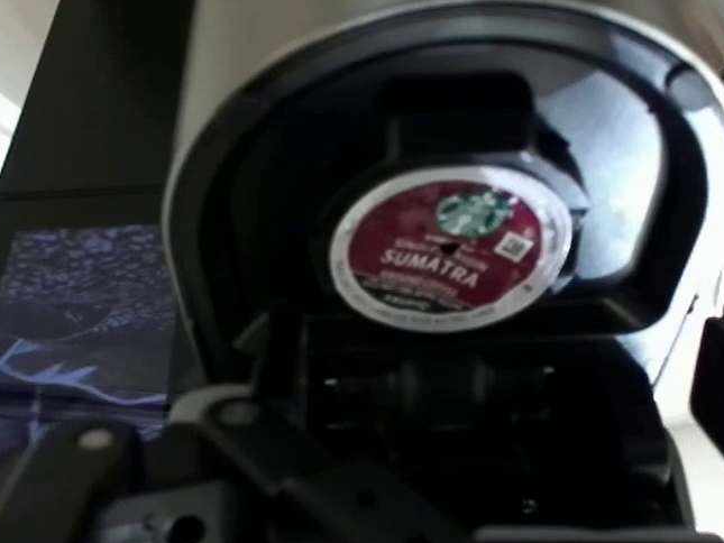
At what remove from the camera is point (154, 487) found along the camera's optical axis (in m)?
0.111

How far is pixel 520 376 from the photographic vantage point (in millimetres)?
208

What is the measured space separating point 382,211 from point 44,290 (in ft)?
0.439

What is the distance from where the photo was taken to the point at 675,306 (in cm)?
19.3

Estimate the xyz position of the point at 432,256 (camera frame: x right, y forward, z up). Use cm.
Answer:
(1.5, 17.3, 0.3)

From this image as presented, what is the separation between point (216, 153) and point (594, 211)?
0.083 metres

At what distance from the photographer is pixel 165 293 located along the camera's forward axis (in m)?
0.245

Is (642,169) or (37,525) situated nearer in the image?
(37,525)

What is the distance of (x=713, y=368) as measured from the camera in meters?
0.157

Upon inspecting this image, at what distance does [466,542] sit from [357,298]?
9.7 centimetres

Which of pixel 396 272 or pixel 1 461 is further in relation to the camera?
pixel 1 461

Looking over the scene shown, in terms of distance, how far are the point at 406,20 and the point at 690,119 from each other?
2.24 inches

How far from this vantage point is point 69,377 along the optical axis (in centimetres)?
22.8

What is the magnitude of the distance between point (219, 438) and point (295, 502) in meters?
0.024

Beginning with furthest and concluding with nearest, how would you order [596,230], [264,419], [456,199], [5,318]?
1. [5,318]
2. [596,230]
3. [456,199]
4. [264,419]

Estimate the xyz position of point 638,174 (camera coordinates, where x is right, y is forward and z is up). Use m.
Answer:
(0.057, 0.172, 0.020)

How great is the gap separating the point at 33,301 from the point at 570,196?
163 mm

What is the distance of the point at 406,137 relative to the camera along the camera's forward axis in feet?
0.493

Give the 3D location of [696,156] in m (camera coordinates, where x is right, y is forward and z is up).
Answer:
(0.065, 0.161, 0.022)

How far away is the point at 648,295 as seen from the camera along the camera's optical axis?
197mm

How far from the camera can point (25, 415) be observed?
0.724 ft

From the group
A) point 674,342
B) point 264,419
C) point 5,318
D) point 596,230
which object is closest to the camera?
point 264,419

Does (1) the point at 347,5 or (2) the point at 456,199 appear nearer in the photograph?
(1) the point at 347,5
